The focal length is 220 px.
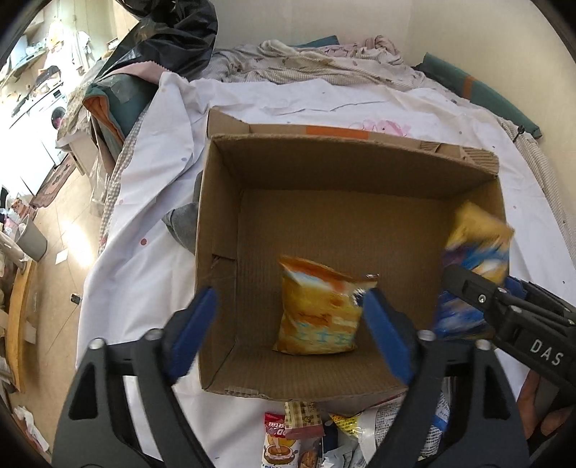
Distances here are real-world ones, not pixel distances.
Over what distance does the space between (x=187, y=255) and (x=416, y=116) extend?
2.151 feet

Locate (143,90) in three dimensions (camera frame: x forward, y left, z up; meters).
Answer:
(0.328, 0.314, 0.302)

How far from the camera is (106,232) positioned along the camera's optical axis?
0.921 ft

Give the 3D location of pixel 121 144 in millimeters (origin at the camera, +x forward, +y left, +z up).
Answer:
(330, 343, 176)

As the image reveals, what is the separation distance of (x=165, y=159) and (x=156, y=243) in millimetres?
163

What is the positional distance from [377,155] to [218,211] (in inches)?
5.25

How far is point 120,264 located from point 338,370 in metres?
0.302

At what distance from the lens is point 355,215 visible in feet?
0.783

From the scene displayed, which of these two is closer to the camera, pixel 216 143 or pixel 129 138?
pixel 216 143

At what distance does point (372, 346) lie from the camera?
8.08 inches

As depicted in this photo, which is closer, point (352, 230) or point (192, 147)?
point (352, 230)

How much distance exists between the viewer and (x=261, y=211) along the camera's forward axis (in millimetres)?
239

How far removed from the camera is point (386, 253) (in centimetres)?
23.2

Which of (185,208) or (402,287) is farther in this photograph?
(185,208)

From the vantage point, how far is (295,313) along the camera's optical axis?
0.600 feet

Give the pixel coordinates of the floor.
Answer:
(61, 252)

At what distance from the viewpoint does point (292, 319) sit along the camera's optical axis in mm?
186

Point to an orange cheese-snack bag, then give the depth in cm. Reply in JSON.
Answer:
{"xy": [319, 313], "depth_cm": 17.6}

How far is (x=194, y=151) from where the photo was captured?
374mm

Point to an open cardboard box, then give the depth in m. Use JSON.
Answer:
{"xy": [345, 162], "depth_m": 0.176}

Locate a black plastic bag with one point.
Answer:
(172, 32)
